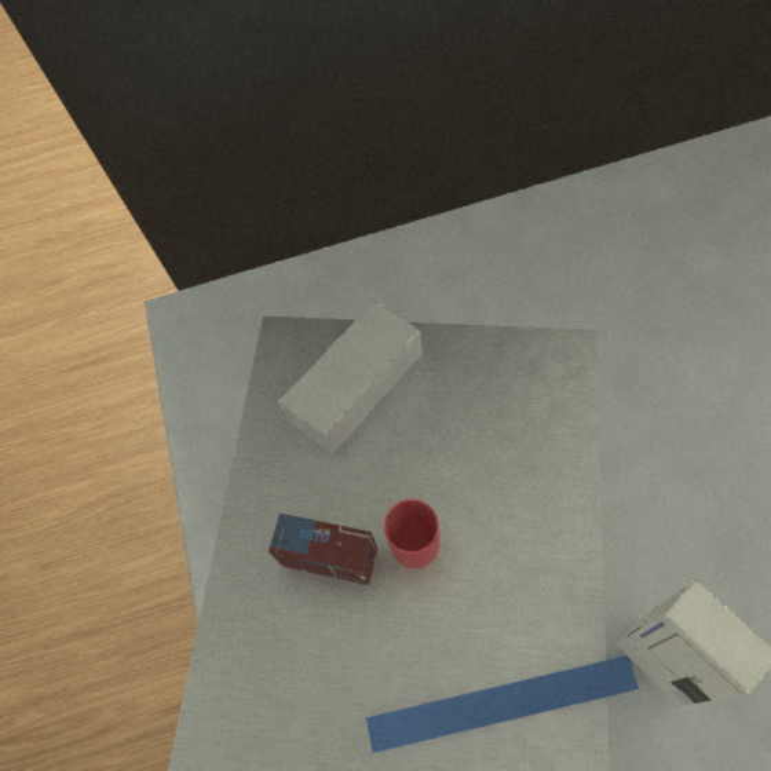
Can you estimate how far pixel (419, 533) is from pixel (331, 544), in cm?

6.9

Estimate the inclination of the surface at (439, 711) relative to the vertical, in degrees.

90

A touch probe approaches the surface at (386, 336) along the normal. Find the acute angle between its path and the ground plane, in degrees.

90

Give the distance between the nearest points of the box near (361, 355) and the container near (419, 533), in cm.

7.1

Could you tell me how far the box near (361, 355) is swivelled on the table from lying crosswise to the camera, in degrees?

50

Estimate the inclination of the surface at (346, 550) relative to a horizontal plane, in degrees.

0

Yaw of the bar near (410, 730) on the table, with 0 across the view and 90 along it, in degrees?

12

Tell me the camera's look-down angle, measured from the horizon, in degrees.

63

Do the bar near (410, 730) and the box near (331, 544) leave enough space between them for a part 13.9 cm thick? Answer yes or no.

No.

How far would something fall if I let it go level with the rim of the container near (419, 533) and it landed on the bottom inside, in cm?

4.4

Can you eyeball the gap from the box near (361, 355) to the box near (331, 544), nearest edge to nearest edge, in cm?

5.9

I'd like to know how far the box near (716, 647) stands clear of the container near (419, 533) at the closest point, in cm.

12.2

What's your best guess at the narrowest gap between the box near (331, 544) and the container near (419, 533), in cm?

0.8

